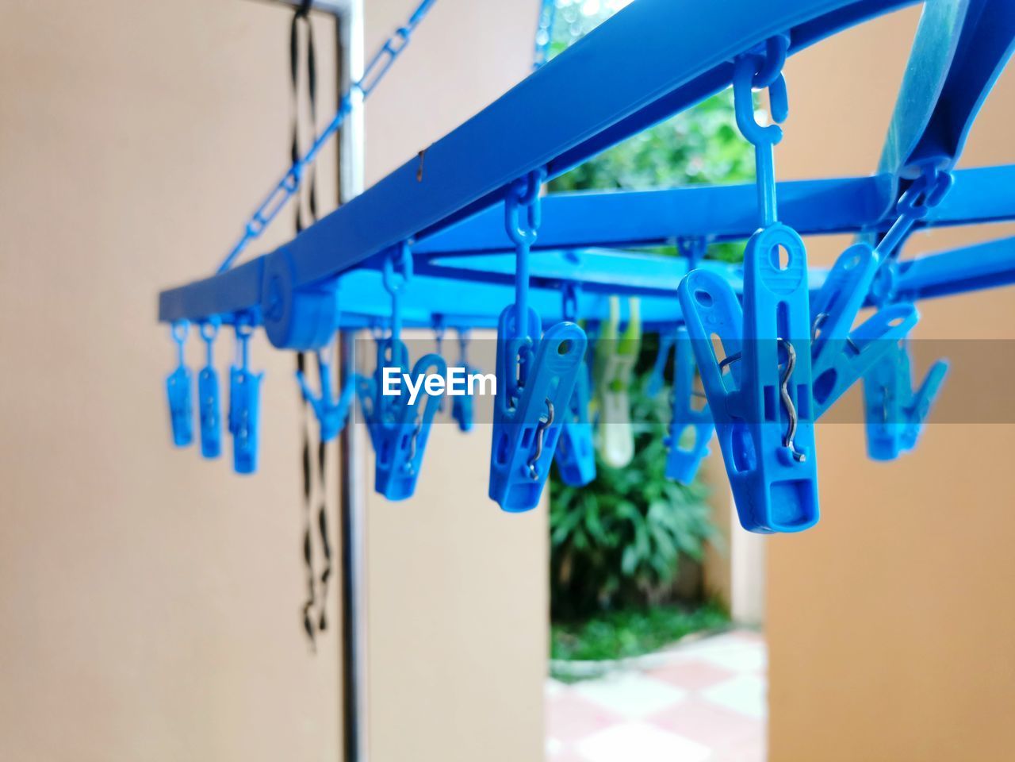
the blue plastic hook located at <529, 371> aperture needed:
28 mm
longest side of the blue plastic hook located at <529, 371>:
117 mm
